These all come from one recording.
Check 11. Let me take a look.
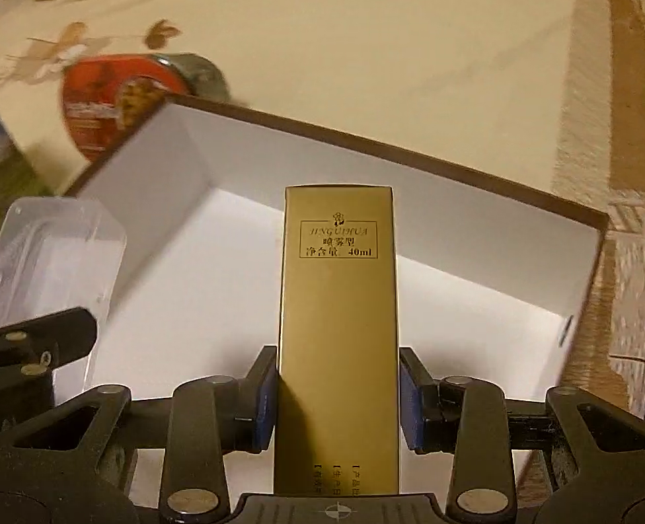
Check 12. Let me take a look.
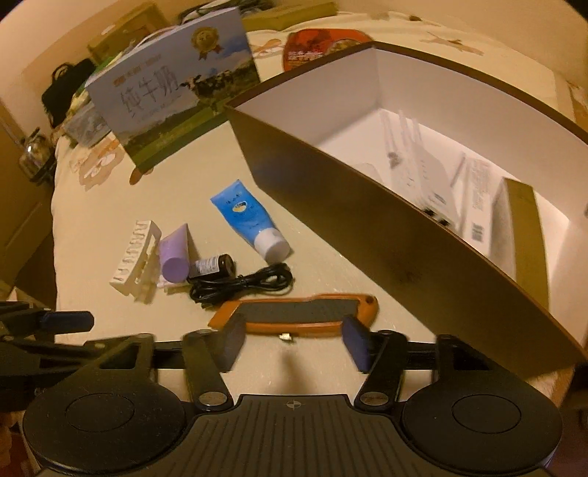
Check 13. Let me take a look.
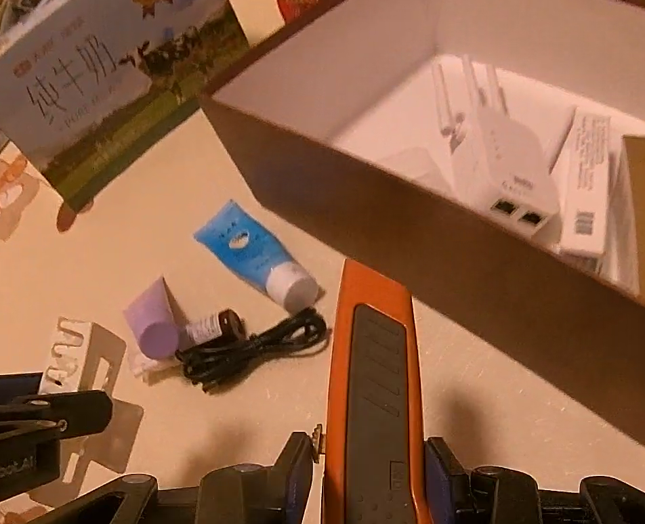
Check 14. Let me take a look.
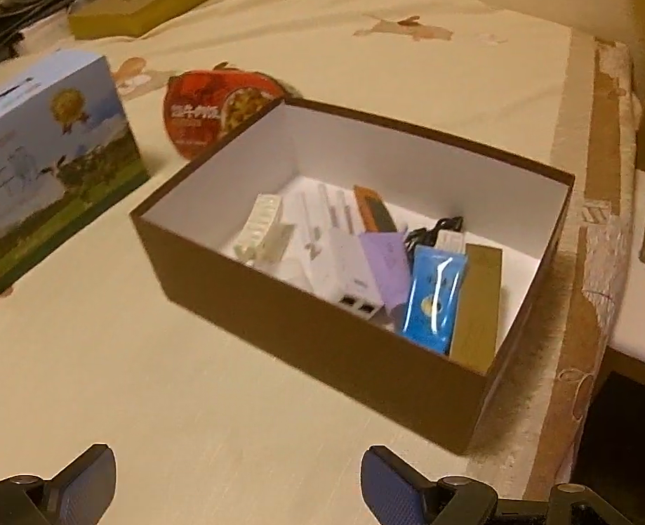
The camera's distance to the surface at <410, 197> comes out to 23 inches.
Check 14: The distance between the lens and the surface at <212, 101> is 26 inches.
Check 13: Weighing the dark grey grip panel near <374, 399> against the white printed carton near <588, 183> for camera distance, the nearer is the dark grey grip panel.
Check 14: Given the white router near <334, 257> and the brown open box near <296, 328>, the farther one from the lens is the white router.
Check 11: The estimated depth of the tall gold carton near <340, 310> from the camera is 5 inches.
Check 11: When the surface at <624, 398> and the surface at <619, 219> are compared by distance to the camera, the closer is the surface at <624, 398>.
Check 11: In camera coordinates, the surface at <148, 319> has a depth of 15 inches.
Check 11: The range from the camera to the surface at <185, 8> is 29 inches.
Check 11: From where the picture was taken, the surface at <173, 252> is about 17 inches away.
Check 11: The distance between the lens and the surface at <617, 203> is 14 inches.
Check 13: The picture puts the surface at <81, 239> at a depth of 19 inches.
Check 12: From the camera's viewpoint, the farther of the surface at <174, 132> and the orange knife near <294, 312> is the surface at <174, 132>.
